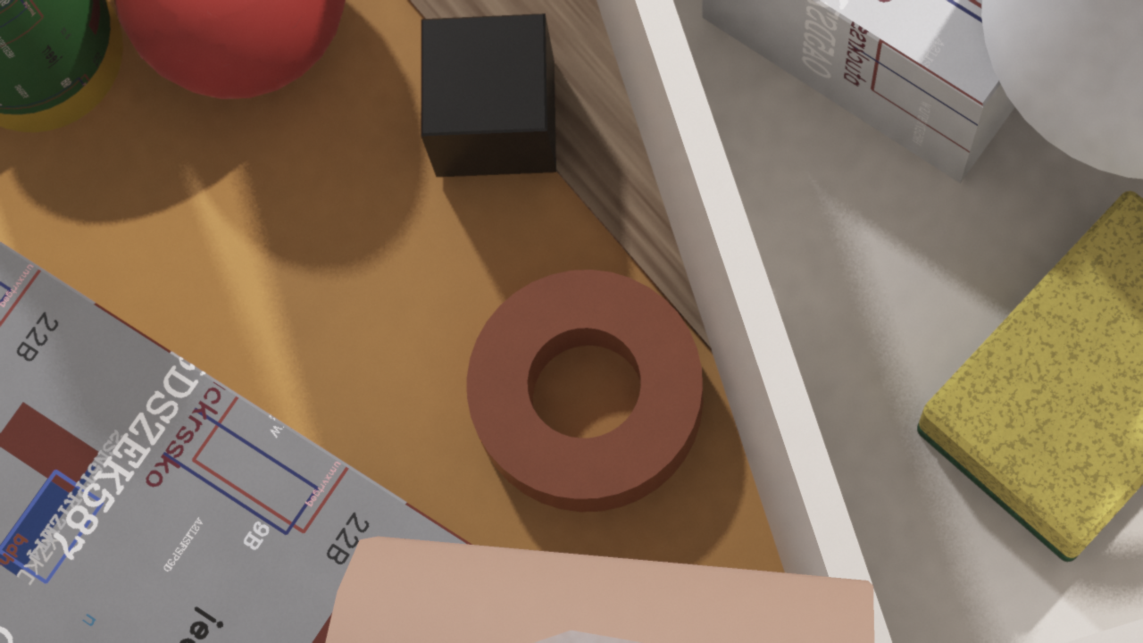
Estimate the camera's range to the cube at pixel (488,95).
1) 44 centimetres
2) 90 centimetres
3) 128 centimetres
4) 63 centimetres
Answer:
4
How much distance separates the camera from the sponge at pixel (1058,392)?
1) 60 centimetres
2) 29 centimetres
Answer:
1
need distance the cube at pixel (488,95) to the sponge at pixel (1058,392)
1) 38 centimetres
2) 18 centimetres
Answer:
2
